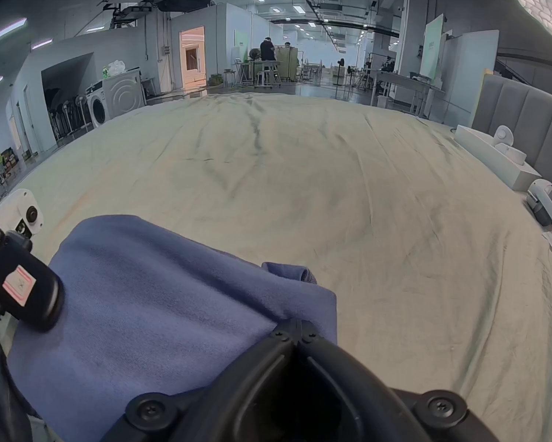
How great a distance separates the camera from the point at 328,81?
5362 mm

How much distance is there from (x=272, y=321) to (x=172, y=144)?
39.3cm

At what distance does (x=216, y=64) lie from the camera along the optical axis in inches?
214.89

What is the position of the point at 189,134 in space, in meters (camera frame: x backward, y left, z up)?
(-0.413, 0.190, 0.187)

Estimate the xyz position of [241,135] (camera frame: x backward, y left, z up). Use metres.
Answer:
(-0.392, 0.070, 0.168)

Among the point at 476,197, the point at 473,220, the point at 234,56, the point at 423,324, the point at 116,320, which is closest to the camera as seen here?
the point at 116,320

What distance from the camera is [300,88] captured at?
456.8 centimetres

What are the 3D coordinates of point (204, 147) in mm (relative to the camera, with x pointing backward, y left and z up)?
(-348, 127, 129)

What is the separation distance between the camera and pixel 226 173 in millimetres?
277

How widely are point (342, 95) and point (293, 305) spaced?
5.159 meters

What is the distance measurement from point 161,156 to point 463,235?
476 mm

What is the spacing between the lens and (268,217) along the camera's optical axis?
0.208 m

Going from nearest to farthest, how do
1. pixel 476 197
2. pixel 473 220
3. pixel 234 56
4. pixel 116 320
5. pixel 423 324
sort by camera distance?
pixel 116 320 → pixel 423 324 → pixel 473 220 → pixel 476 197 → pixel 234 56

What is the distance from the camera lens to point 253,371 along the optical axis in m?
0.061

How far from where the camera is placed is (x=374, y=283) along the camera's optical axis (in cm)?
15.0

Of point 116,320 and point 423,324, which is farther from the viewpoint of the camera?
point 423,324

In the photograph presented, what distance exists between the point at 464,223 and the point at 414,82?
11.037 ft

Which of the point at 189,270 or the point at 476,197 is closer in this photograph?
the point at 189,270

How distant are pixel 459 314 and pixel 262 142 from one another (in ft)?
1.216

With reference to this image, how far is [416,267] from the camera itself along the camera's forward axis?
158 mm

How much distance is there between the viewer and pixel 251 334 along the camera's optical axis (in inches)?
4.08

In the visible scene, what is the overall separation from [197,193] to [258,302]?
173 mm
